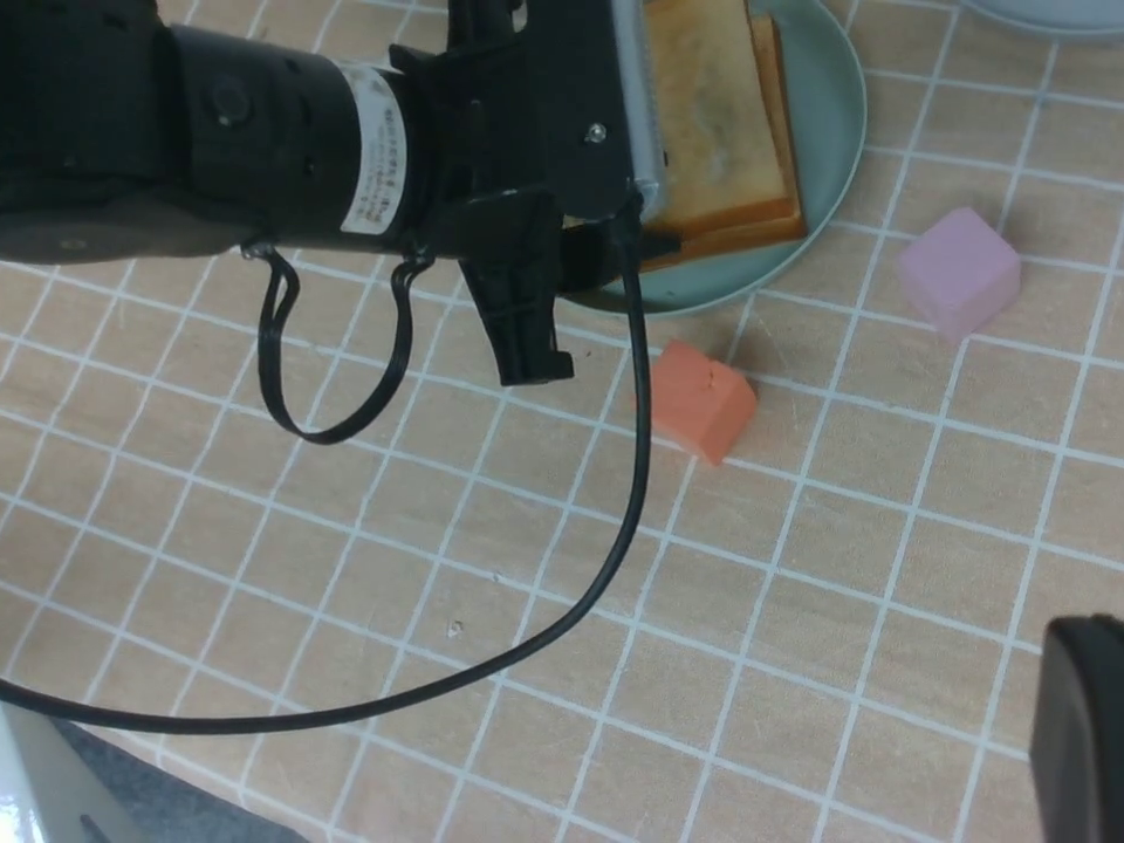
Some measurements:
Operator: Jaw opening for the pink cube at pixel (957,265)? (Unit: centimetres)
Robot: 4.2 cm
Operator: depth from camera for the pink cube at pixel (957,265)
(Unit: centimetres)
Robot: 42.2 cm
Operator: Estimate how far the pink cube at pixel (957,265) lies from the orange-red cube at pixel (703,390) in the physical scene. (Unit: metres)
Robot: 0.113 m
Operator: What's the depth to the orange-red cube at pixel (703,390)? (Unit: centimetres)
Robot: 43.3 cm
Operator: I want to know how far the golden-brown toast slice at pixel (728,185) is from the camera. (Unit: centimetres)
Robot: 44.4 cm
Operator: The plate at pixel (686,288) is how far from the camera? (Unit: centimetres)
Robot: 48.6 cm
